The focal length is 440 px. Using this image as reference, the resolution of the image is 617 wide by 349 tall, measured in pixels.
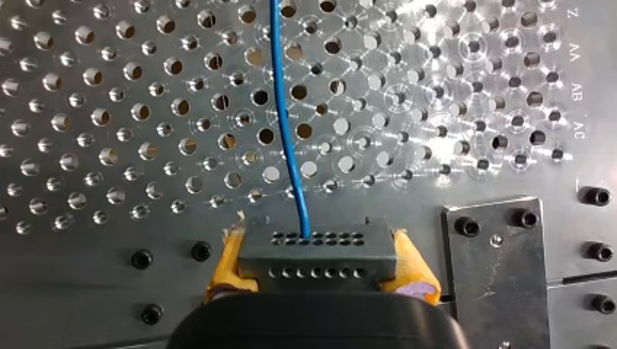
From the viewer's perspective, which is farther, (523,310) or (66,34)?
(523,310)

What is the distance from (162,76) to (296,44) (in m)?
0.07

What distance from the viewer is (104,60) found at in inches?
8.54

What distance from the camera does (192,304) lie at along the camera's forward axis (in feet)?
0.77

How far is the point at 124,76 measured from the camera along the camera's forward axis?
0.22 m

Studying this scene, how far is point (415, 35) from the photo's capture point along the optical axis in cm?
22.1

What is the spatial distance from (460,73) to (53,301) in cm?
24.3

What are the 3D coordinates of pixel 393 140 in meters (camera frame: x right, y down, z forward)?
(0.043, -0.024, 0.227)

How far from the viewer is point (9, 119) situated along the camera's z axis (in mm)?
219

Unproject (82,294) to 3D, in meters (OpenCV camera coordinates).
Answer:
(-0.120, 0.057, 0.231)

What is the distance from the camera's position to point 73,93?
219mm

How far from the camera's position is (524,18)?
8.75 inches

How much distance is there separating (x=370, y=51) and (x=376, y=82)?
15 millimetres

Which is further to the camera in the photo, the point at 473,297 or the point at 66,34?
the point at 473,297

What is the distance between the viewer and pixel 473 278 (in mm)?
234

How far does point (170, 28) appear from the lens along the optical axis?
21.8 centimetres

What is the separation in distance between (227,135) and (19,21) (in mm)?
114

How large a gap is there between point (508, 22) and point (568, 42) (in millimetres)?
33

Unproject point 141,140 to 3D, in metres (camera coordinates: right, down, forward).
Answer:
(-0.085, -0.024, 0.223)

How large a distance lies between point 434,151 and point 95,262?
186 millimetres
